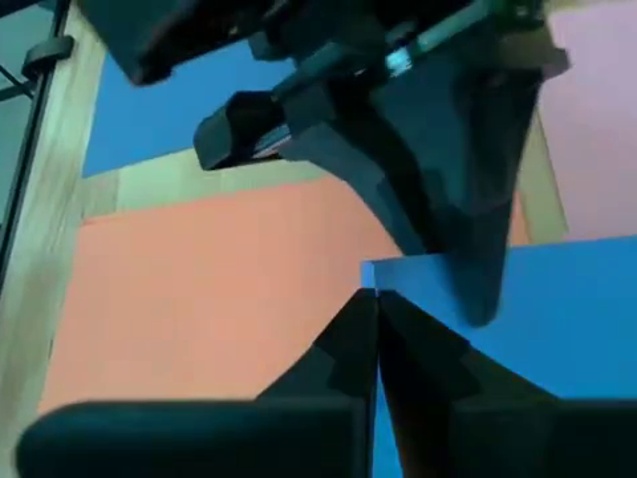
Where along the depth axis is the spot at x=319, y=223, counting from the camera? 26.1 cm
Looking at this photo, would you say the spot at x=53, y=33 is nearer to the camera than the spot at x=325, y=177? no
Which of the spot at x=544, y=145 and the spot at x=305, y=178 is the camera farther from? the spot at x=305, y=178
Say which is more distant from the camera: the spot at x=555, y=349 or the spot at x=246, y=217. the spot at x=246, y=217
